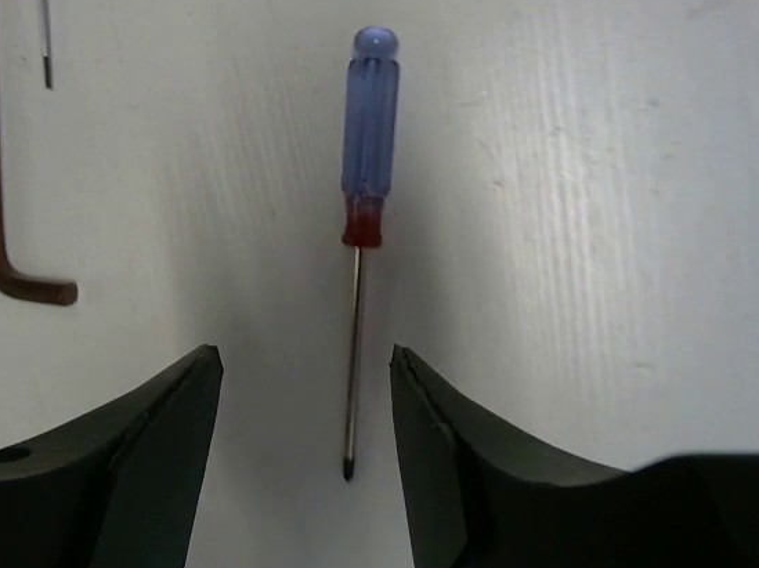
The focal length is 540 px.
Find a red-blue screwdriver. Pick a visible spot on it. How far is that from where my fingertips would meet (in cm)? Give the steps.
Where the fingertips would meet: at (305, 358), depth: about 14.9 cm
Red-blue screwdriver: at (372, 79), depth: about 18.4 cm
Ahead = object depth - fingertip depth = 18.4 - 14.9 = 3.5 cm
Right of the fingertips: about 2.1 cm
Down from the fingertips: about -9.1 cm
Distance = sqrt(ahead^2 + right^2 + down^2) = sqrt(3.5^2 + 2.1^2 + (-9.1)^2) = 10.0 cm
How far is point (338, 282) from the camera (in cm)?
21.0
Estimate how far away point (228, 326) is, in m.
0.22
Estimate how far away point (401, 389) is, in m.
0.14
